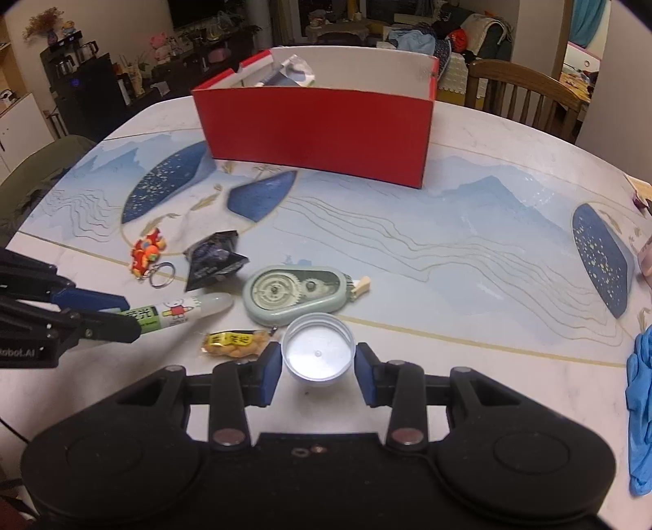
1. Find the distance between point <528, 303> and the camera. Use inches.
8.8
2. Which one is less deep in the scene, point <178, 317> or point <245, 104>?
point <178, 317>
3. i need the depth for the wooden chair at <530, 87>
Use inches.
26.9
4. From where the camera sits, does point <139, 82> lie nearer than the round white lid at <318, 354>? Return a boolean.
false
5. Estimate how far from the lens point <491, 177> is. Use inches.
12.8
